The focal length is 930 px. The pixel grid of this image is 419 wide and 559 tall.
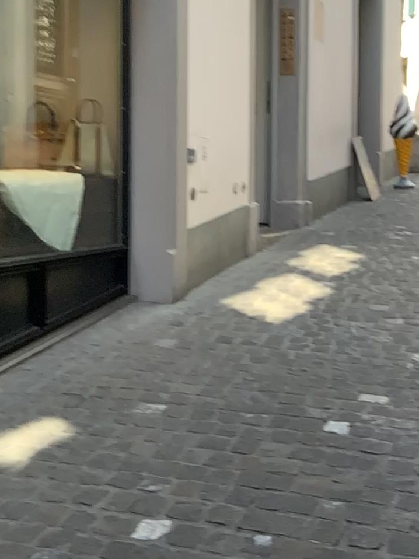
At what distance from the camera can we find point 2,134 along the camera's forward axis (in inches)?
186

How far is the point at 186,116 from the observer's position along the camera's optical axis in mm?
4817

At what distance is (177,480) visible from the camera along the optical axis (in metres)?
2.81

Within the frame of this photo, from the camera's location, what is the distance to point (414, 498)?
266cm

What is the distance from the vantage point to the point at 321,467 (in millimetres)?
2864

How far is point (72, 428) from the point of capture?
3.21 meters

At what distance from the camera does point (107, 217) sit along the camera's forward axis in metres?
4.96

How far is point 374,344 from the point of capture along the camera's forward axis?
4.01 m

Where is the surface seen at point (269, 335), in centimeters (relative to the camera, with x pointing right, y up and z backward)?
(27, -25, -417)

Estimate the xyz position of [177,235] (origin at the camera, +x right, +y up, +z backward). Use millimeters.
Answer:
(-164, 230, -4854)

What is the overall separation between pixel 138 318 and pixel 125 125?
1149 mm

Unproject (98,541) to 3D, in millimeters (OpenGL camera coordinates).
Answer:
(-278, -664, -2490)

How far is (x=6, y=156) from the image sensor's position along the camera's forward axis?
15.5 feet
